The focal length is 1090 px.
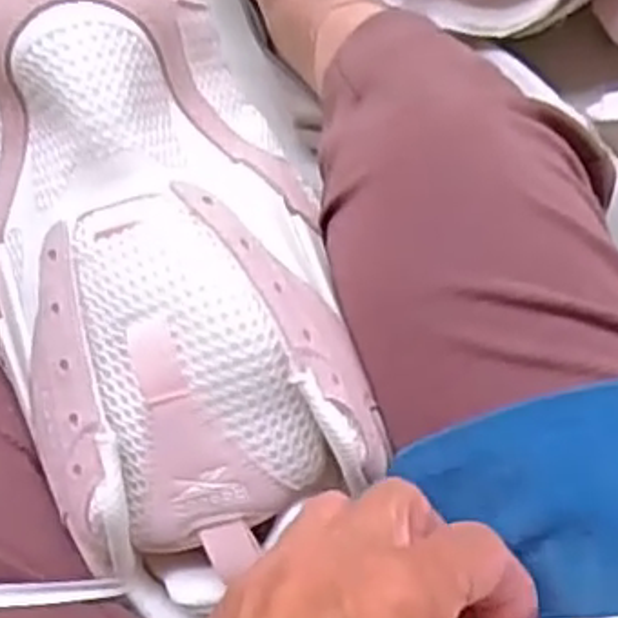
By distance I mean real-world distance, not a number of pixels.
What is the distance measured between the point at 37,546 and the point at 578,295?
0.191 meters

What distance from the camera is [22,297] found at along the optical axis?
1.165 feet

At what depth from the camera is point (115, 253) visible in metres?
0.337

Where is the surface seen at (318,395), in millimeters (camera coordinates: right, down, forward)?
(3, 26, 325)

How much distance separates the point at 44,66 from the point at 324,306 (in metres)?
0.112

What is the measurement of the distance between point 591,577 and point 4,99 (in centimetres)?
23.6

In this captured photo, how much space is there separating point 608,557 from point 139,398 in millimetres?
147

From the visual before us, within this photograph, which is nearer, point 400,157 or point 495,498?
point 495,498

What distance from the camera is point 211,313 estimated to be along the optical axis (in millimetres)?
327

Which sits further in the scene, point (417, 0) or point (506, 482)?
point (417, 0)

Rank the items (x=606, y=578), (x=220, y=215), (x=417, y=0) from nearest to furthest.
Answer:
1. (x=606, y=578)
2. (x=220, y=215)
3. (x=417, y=0)

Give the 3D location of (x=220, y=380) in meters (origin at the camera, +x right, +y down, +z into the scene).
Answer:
(-0.027, 0.022, 0.326)

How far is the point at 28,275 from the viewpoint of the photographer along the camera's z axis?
35.4 cm

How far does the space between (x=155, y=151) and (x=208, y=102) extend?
0.041 m

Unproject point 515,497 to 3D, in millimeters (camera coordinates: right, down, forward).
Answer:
(61, 56, 318)

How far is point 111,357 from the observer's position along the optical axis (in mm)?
334

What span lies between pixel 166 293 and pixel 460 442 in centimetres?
9.9

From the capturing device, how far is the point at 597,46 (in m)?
0.753

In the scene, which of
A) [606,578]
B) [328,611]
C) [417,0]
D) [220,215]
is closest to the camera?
[328,611]

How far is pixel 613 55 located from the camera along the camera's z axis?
751mm

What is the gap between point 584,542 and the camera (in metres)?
0.314

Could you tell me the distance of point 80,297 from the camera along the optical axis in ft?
1.107
